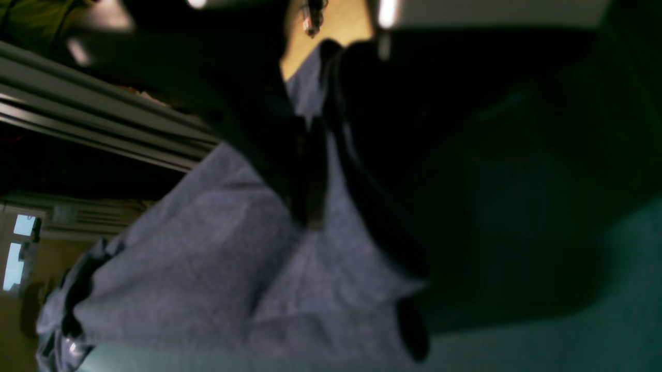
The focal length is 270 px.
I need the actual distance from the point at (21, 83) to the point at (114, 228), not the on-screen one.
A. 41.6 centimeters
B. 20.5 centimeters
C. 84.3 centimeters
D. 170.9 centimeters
C. 84.3 centimeters

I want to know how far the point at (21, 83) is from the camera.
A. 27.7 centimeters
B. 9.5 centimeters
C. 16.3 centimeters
A. 27.7 centimeters

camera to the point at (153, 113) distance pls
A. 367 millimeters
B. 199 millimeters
A. 367 millimeters

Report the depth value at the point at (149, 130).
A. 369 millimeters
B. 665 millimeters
A. 369 millimeters

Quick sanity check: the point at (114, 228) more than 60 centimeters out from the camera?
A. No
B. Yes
B. Yes

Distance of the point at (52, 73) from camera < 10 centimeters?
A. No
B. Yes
A. No

